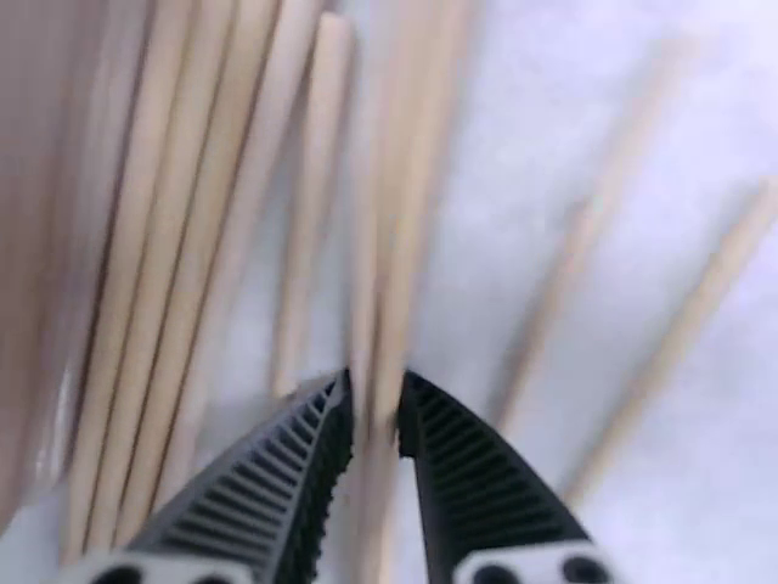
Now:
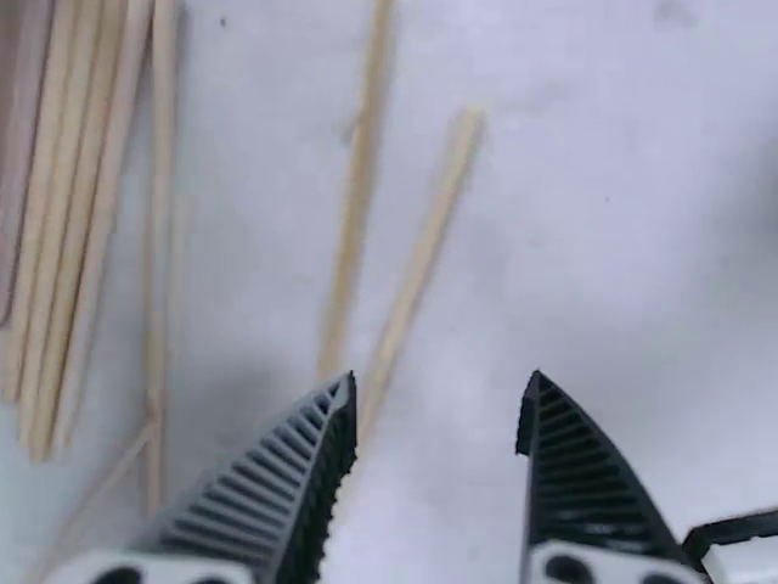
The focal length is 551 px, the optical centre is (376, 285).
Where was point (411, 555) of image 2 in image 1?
out of view
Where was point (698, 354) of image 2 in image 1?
out of view
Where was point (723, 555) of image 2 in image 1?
out of view
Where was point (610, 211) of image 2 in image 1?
out of view
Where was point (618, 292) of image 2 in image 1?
out of view
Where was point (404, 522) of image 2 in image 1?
out of view
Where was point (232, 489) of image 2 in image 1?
on the gripper
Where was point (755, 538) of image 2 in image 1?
out of view
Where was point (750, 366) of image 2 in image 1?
out of view
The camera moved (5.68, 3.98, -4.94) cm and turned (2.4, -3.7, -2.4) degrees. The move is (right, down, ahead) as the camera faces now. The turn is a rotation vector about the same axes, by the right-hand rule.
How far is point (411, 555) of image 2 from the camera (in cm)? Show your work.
Same point in image 1: out of view, so can't triangulate
Depth ≈ 22.8 cm
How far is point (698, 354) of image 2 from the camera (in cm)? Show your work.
Same point in image 1: out of view, so can't triangulate
Depth ≈ 18.6 cm
